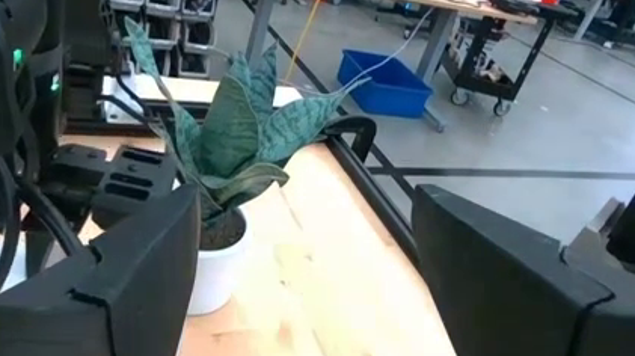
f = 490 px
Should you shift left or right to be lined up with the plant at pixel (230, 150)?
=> left
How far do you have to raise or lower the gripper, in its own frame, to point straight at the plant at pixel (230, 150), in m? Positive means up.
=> -0.094
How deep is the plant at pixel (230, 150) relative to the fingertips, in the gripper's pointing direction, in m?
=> 0.238
